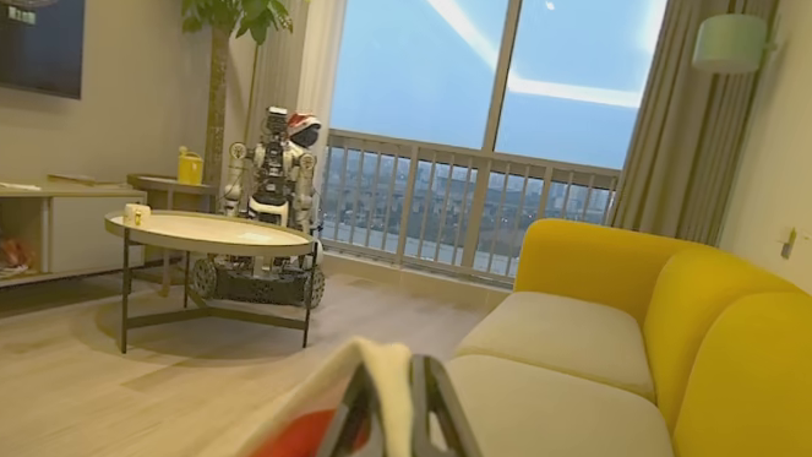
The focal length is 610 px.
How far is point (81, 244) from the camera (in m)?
2.301
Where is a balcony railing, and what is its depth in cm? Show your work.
Location: (431, 205)
Opposite edges: (456, 273), (474, 150)
Apparent size = √((474 - 456)² + (273 - 150)²) = 124 px
Actual size ≈ 67.7 cm
Depth = focal length · actual size / apparent size = 610 · 67.7 / 124 = 333.0 cm
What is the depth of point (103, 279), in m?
2.798
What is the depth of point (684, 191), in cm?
275.8
